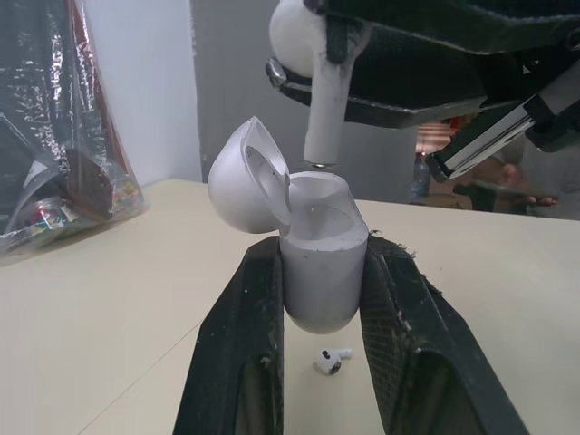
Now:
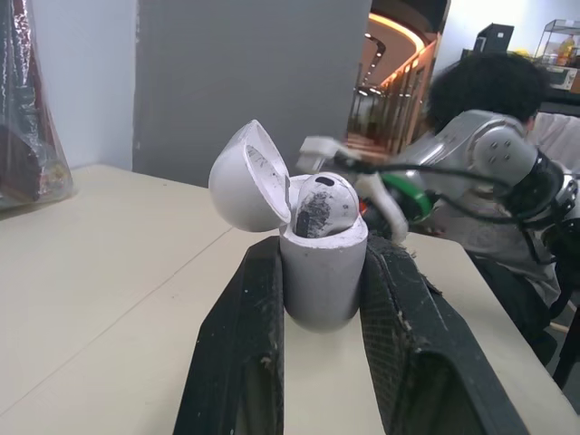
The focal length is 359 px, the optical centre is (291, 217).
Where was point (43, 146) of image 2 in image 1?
[113, 165]
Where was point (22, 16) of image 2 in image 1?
[84, 44]
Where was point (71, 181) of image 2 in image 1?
[141, 197]
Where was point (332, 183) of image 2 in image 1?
moved
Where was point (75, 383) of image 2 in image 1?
[132, 417]
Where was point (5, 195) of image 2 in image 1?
[80, 216]
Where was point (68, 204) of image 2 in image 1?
[139, 220]
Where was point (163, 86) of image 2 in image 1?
[223, 94]
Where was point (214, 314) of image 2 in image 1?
on the gripper
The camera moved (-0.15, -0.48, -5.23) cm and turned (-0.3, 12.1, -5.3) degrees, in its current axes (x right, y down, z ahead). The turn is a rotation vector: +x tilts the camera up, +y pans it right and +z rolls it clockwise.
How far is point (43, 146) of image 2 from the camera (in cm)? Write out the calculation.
In image 1: (113, 165)
Lens distortion: small
With the camera's turn undone = (113, 165) rotated by (0.3, -12.1, 5.3) degrees = (13, 133)
Disparity in x = 13 - 43 = -30 px
Pixels from centre = 13 - 291 = -278 px
Depth = (focal length * move right - pixels from centre * move ahead) / disparity = (359 * (-0.15) - (-278) * (-5.23)) / (-30) = (-53.85 - 1453.94) / (-30) = -1507.79 / (-30) = 50.3 cm
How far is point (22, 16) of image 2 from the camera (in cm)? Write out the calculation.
In image 1: (84, 44)
Lens distortion: small
With the camera's turn undone = (84, 44) rotated by (0.3, -12.1, 5.3) degrees = (-12, -12)
Disparity in x = -12 - 22 = -34 px
Pixels from centre = -12 - 291 = -303 px
Depth = (focal length * move right - pixels from centre * move ahead) / disparity = (359 * (-0.15) - (-303) * (-5.23)) / (-34) = (-53.85 - 1584.69) / (-34) = -1638.54 / (-34) = 48.2 cm
